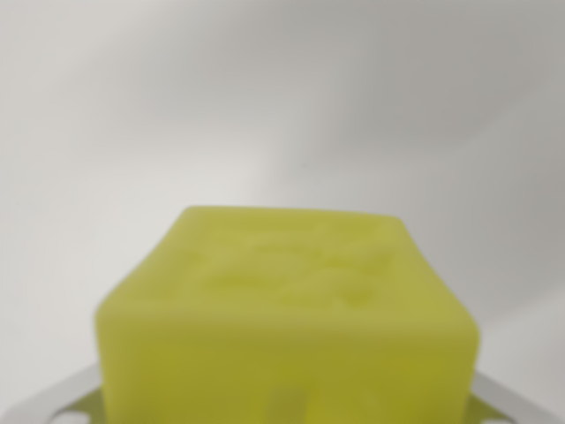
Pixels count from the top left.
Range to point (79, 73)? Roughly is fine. about 21 cm
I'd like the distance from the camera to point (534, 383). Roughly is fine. about 25 cm
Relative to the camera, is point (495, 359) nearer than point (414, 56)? no
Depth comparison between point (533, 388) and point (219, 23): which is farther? point (533, 388)
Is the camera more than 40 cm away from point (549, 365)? no
